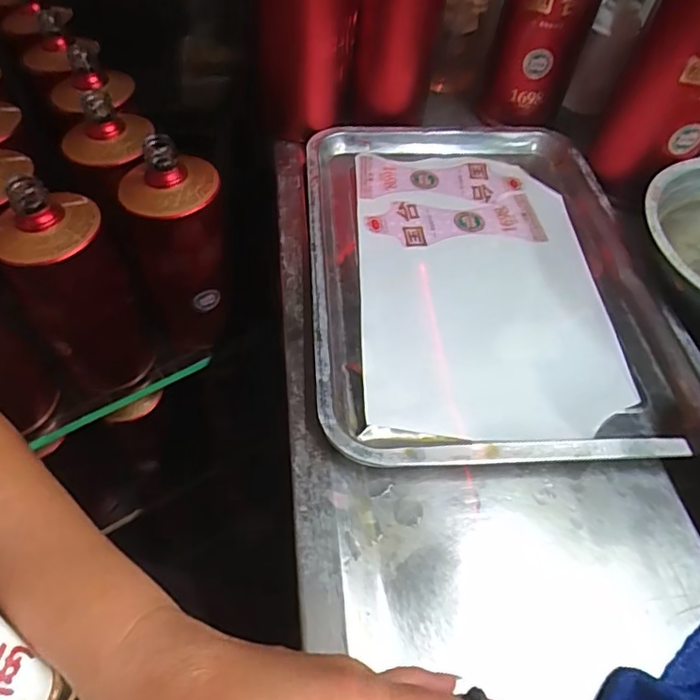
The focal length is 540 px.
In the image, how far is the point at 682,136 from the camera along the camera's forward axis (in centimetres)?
43.2

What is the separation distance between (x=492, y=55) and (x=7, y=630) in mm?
596

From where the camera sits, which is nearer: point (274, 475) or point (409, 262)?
point (409, 262)

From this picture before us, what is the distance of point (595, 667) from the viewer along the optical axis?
28.1 cm

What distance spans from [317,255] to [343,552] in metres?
0.21

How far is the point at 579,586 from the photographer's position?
302 mm

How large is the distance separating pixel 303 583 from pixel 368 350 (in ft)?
0.51

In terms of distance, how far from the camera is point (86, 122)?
1.505ft

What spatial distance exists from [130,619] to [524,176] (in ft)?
1.55

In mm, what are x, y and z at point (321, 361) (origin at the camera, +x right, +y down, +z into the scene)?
(-19, 7, 348)

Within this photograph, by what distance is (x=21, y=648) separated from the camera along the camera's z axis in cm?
20.6

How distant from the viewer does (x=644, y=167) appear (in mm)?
468

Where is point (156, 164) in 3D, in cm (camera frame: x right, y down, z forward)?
(-15.2, -14.6, 40.7)

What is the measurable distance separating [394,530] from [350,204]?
0.28 m

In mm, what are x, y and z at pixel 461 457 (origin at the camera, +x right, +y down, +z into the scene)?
(63, 61, 313)

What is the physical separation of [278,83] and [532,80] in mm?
536

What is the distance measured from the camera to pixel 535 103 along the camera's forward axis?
53.0 cm

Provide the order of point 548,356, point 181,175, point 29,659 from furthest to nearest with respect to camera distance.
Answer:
point 181,175 > point 548,356 > point 29,659

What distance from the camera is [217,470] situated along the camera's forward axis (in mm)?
701

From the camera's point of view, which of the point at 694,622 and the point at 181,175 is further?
the point at 181,175

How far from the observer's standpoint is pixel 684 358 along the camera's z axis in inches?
14.72

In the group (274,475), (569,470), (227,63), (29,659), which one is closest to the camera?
(29,659)

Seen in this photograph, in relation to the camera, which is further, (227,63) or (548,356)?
(227,63)
